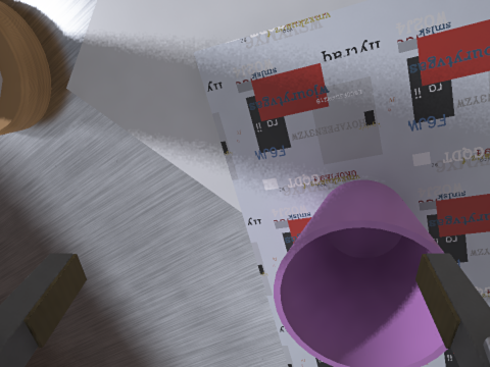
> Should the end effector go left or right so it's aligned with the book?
right
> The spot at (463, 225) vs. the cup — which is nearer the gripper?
Closest is the cup.
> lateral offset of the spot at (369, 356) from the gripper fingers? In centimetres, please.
Roughly 5.0 centimetres to the right for the spot at (369, 356).
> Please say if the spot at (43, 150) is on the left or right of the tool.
Left, that's it.
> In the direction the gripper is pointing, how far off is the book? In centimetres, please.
Approximately 10.1 centimetres.
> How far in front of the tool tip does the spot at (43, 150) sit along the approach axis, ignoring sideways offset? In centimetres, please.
I'd say 15.6 centimetres.
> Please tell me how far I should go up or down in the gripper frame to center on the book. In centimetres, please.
That's 0.7 centimetres up, gripper frame.
